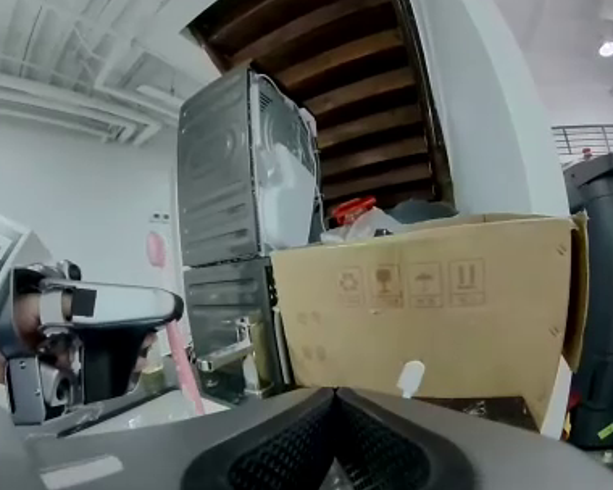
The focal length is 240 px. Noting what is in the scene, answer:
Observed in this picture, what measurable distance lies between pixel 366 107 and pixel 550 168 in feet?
5.091

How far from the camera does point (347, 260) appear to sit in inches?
15.47

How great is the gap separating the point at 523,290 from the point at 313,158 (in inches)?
46.08

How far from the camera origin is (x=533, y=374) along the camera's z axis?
0.839 ft

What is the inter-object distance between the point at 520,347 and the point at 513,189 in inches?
18.56

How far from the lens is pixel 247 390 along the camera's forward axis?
1.534ft

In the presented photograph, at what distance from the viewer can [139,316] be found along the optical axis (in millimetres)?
162

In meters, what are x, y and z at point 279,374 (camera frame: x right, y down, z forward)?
(-0.065, 0.293, 0.509)

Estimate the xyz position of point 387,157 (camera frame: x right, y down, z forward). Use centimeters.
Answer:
(66.9, -75.0, 192.7)

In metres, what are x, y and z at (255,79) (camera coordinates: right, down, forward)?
(-0.230, -0.712, 0.956)

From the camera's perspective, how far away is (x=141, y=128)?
2.031 meters

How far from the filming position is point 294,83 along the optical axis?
1.587 meters

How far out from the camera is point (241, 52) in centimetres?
152.4

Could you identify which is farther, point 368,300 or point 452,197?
point 452,197

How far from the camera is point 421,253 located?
0.329 m

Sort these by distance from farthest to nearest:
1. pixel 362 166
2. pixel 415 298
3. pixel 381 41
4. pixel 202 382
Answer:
1. pixel 362 166
2. pixel 381 41
3. pixel 202 382
4. pixel 415 298

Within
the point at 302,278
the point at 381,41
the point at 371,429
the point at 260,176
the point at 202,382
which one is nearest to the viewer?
the point at 371,429

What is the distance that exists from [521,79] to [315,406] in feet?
2.624

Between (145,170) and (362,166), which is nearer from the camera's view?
(362,166)

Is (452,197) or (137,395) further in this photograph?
(452,197)

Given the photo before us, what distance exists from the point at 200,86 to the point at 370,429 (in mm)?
2517

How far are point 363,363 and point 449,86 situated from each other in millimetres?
1550

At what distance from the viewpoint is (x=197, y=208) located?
103.6cm
